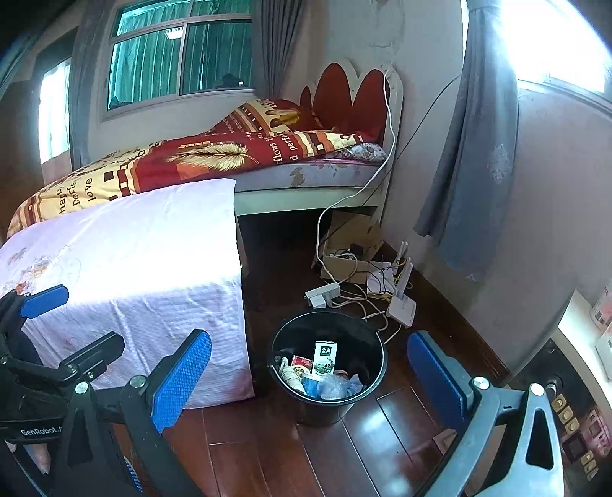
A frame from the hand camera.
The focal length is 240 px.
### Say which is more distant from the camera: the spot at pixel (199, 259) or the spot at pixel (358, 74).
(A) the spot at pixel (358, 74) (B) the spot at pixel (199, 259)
(A)

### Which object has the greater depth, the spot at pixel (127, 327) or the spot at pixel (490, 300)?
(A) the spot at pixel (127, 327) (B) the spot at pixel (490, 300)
(B)

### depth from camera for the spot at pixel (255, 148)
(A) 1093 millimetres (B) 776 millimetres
(B)

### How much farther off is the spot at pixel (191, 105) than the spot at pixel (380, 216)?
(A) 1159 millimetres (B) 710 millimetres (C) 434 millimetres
(C)

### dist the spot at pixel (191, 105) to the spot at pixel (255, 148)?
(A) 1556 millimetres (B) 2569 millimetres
(A)

